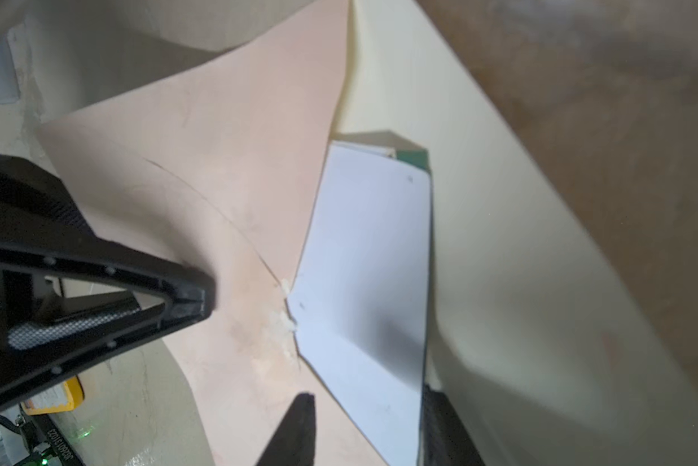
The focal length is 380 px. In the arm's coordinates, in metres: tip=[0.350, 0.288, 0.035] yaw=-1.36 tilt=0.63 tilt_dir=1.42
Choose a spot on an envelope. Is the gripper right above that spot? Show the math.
Envelope: at (190, 165)
Where the gripper would land: (391, 389)
Offset right in the picture ~ -0.072 m
Offset up in the picture ~ 0.052 m
Picture right, in the arm's axes = (cos(yaw), sin(yaw)) = (cos(-1.36), sin(-1.36)) = (0.209, -0.978)
Picture up, in the arm's axes = (-sin(yaw), cos(yaw)) = (0.978, 0.209)
Move = offset right * picture right + offset up * picture up = -0.072 * (0.209, -0.978) + 0.052 * (0.978, 0.209) = (0.036, 0.081) m
Target = tip + move = (0.350, 0.288) + (0.036, 0.081) = (0.386, 0.369) m
Length of the move = sqrt(0.036**2 + 0.081**2) = 0.089 m
Lined up (within 0.02 m)? 0.089 >= 0.02, so no
